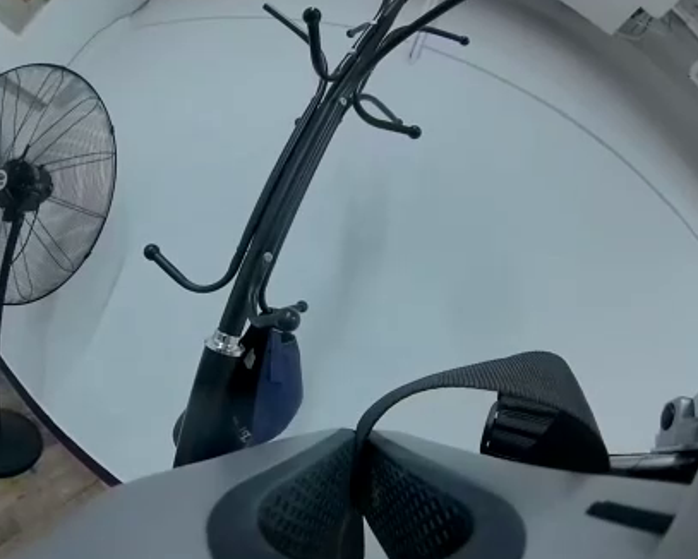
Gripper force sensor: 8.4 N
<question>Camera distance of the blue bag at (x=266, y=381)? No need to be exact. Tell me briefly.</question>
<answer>The estimated depth of the blue bag at (x=266, y=381) from the camera is 36 cm.</answer>
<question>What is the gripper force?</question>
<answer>8.4 N</answer>
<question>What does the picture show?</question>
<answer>A wide-angle view past a gripper shows a black coat rack with a dark blue item hanging from it, a black fan on the left and a pale wall behind.</answer>
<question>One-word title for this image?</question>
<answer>Corner</answer>
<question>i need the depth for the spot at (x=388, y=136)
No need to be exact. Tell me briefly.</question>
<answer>In camera coordinates, the spot at (x=388, y=136) has a depth of 89 cm.</answer>
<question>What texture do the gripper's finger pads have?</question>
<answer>The dark finger pads have a grid of small raised or recessed marks.</answer>
